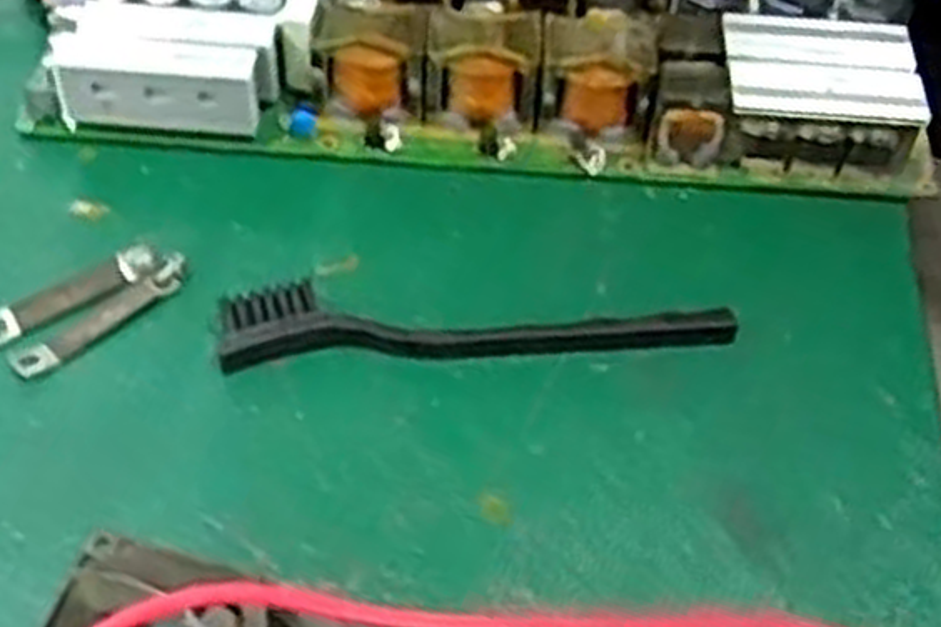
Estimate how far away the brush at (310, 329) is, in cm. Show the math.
Edges: (220, 336), (730, 309)
True size across the line of sight: about 16.9 cm
Apparent size = sqrt((730 - 220)^2 + (336 - 309)^2) = 511 px
Focal length: about 1340 px
Depth = focal length * true size / apparent size = 1340 * 16.9 / 511 = 44.3 cm
